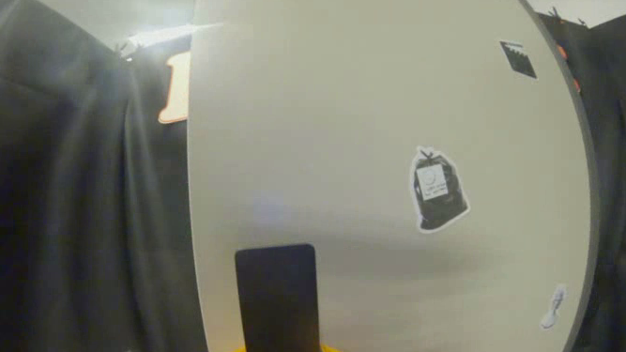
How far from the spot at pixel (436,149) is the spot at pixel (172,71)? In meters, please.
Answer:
0.960 m
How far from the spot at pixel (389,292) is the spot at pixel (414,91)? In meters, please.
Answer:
0.138 m
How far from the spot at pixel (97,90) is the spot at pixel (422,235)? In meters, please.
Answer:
1.034 m
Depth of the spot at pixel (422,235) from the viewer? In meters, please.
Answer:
0.164 m
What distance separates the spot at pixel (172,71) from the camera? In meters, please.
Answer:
0.882 m
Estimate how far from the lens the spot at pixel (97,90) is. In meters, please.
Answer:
0.779 m
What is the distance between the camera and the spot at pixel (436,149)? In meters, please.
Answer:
0.173 m
